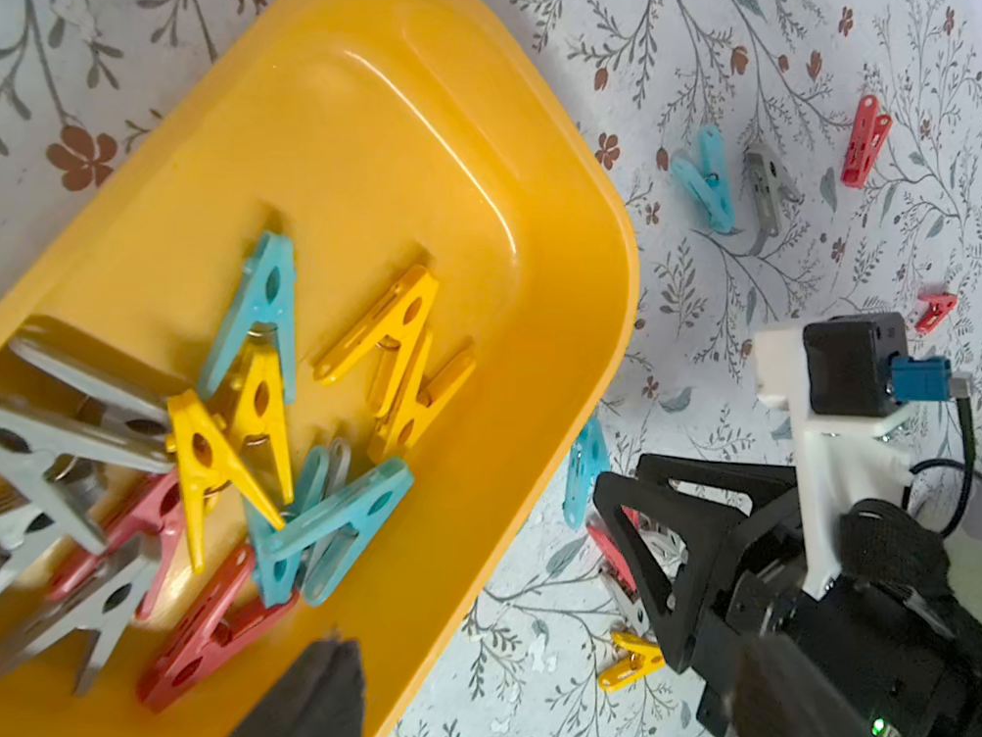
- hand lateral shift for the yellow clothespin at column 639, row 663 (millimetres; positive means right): 47
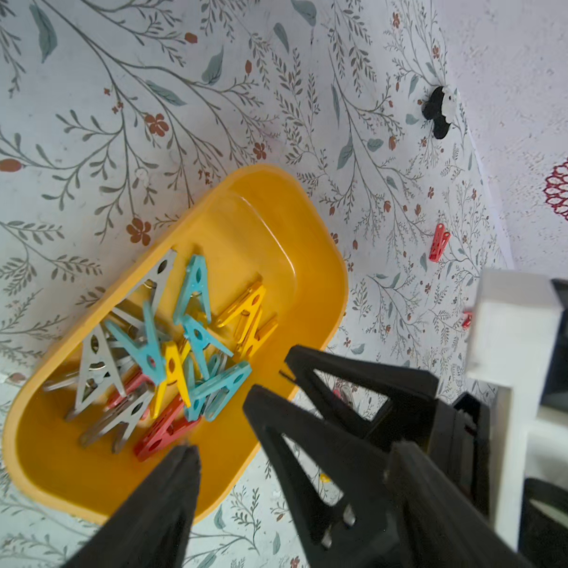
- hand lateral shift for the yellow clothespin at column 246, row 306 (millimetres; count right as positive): -51
